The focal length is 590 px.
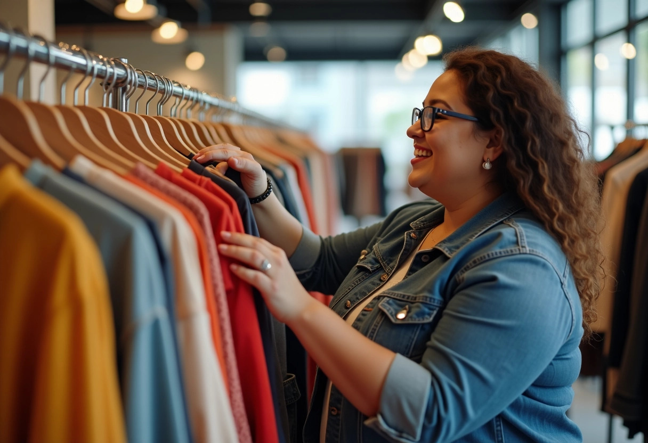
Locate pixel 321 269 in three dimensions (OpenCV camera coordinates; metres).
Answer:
(-0.01, 0.16, 1.94)

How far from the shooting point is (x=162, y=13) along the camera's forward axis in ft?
28.6

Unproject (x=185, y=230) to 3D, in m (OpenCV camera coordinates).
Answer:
(-0.23, 0.01, 0.98)

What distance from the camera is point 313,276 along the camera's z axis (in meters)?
1.93

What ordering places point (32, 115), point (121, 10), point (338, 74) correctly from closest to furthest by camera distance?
point (32, 115) < point (121, 10) < point (338, 74)

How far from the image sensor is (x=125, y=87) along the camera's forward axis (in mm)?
1491

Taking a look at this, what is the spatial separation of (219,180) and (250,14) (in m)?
8.67

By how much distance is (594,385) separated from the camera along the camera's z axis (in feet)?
16.0

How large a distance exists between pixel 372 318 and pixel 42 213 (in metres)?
0.87

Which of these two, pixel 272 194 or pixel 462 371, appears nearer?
pixel 462 371

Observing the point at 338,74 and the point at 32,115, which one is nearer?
the point at 32,115

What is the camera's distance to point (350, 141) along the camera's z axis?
13.9 m

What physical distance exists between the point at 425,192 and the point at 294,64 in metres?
12.6

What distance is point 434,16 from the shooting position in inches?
339

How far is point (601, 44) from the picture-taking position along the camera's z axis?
7.03m

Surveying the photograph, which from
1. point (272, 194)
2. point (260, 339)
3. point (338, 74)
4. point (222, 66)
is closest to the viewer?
point (260, 339)

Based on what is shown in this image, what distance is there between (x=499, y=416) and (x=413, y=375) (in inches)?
12.6

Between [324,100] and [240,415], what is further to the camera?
[324,100]

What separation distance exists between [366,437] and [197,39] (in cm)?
982

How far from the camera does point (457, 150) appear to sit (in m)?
1.52

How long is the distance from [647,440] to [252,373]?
1.95m

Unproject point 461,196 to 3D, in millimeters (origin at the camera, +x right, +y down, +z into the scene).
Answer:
(369, -68, 1577)

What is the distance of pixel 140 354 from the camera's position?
0.85m
